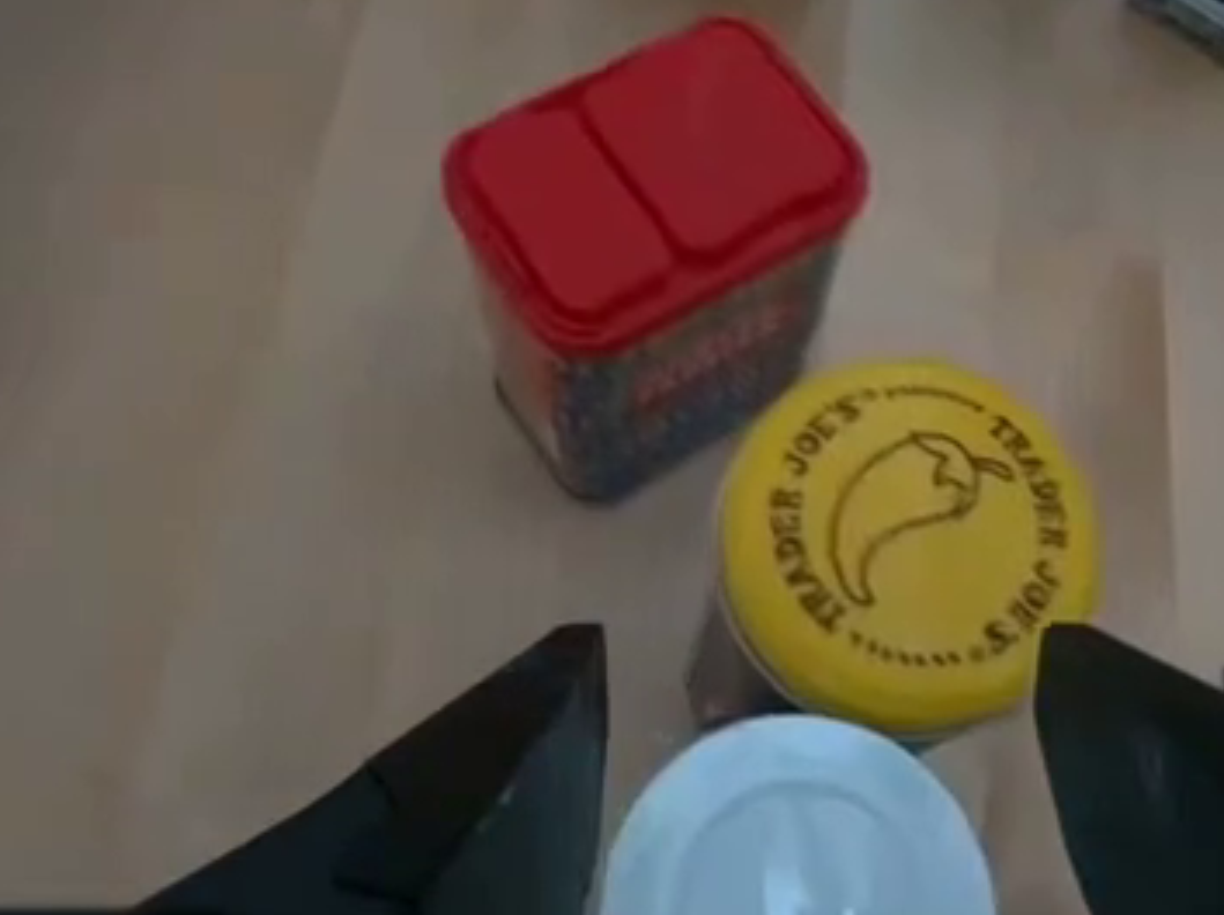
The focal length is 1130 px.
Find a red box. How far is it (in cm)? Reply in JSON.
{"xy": [650, 244], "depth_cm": 18.1}
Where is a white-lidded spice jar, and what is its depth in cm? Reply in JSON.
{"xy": [799, 913], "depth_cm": 12.4}
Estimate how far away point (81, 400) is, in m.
0.252
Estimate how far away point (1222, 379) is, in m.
0.276
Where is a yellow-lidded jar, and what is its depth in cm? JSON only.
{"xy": [906, 538], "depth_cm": 14.0}
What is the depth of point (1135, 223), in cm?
29.1
